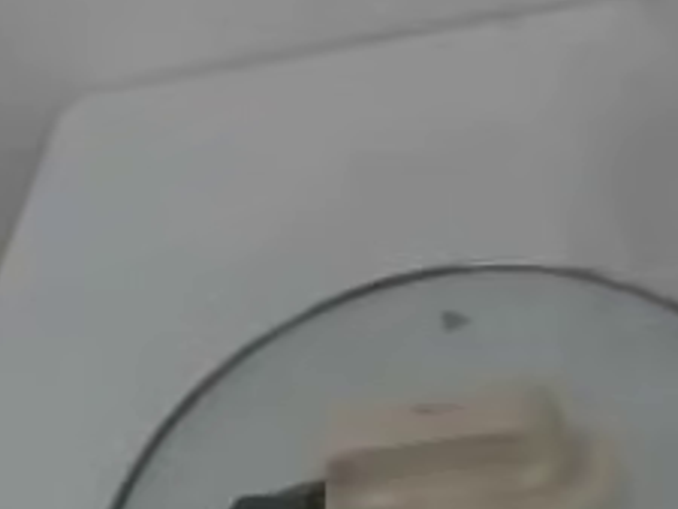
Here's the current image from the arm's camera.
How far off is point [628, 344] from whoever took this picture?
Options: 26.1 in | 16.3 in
16.3 in
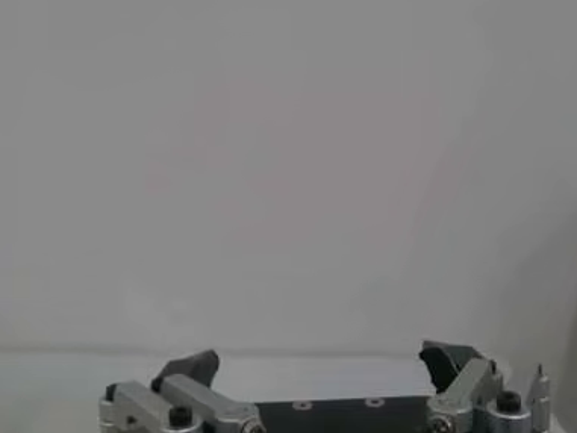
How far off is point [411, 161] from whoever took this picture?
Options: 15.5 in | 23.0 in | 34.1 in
23.0 in
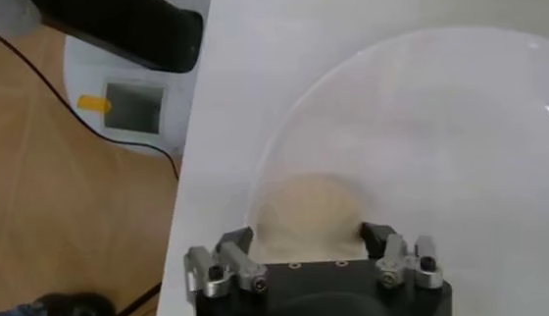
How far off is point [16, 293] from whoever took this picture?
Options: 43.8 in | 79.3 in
43.8 in
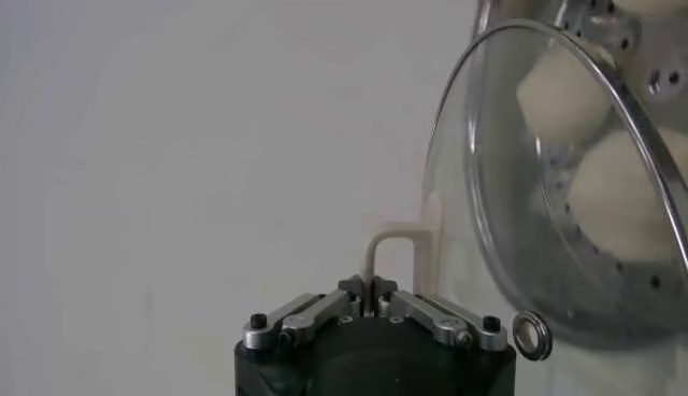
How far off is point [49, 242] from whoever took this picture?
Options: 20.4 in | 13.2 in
20.4 in
